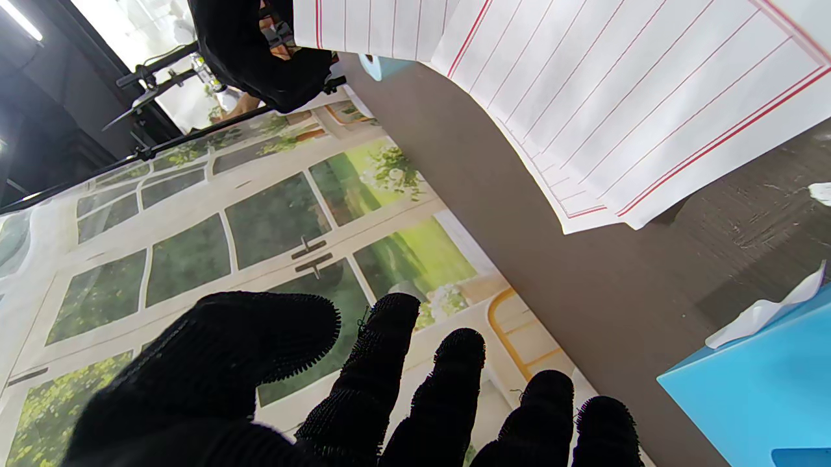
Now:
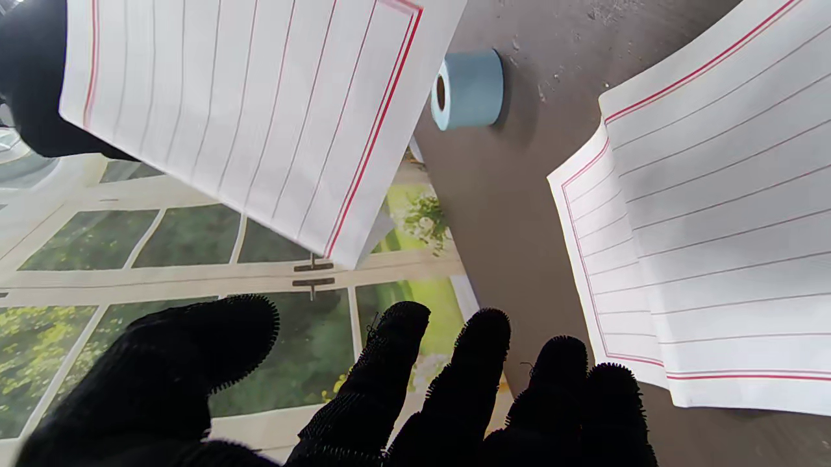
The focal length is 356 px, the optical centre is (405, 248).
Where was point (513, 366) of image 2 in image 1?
[509, 269]
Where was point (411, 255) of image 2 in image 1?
[392, 208]
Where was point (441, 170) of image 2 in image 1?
[393, 121]
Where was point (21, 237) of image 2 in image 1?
[33, 318]
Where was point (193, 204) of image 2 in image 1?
[175, 233]
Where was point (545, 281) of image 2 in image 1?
[508, 183]
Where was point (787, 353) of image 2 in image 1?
[680, 159]
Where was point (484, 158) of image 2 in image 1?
[424, 94]
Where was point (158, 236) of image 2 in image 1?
[156, 272]
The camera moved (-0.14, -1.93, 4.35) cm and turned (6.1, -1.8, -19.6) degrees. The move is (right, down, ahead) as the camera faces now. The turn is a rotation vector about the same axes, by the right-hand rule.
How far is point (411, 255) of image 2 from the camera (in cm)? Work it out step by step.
Same point in image 1: (392, 208)
Lens distortion: small
Without the rotation = (392, 208) rotated by (-6.1, 1.8, 19.6) degrees = (411, 245)
Parallax in y = 245 - 255 = -10 px
Pixels from centre = 245 - 248 = -3 px
Depth = (focal length * move down - pixels from centre * move ahead) / parallax = (356 * (-1.93) - (-3) * 4.35) / (-10) = (-687.08 - (-13.05)) / (-10) = -674.03 / (-10) = 67.4 cm
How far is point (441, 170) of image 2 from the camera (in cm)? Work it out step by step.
Same point in image 1: (393, 121)
Lens distortion: small
Without the rotation = (393, 121) rotated by (-6.1, 1.8, 19.6) degrees = (440, 167)
Parallax in y = 167 - 170 = -3 px, too small to triangulate
Estimated depth ~ 72.1 cm
